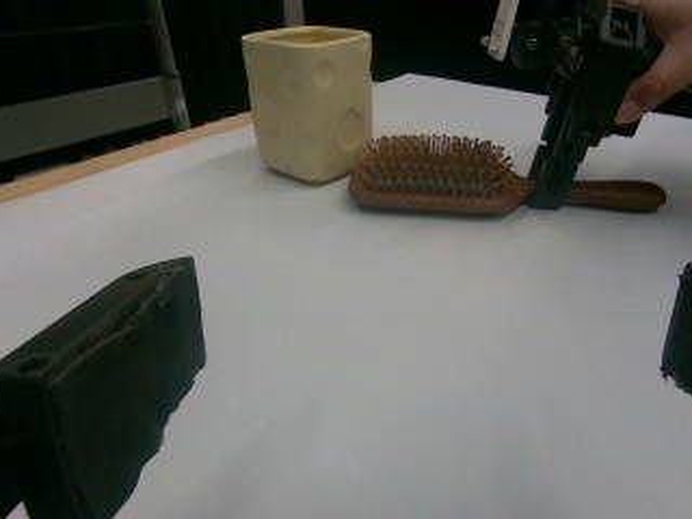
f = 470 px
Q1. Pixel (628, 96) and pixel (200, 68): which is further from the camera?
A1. pixel (200, 68)

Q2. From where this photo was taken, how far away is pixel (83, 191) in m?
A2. 0.410 m

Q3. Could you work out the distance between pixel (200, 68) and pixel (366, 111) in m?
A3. 2.082 m

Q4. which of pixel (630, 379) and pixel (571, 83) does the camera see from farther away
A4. pixel (571, 83)

